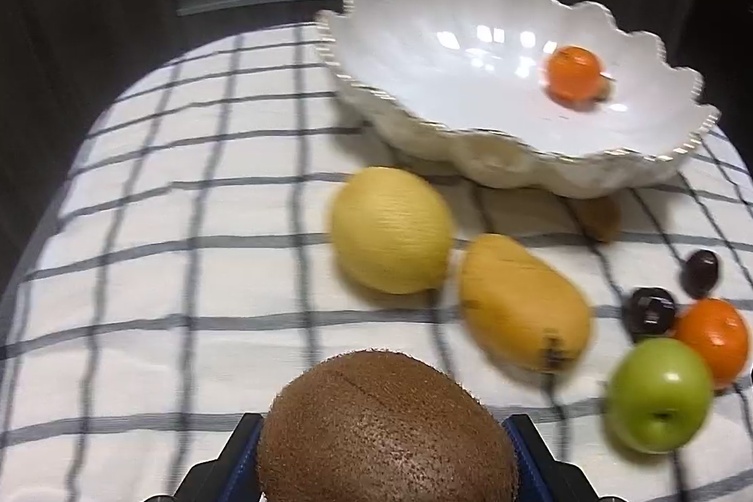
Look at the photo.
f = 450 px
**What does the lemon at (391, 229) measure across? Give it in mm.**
55 mm.

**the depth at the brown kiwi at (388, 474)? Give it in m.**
0.082 m.

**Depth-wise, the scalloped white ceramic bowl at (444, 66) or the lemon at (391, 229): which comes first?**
The lemon.

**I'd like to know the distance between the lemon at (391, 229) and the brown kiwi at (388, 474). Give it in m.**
0.121 m.

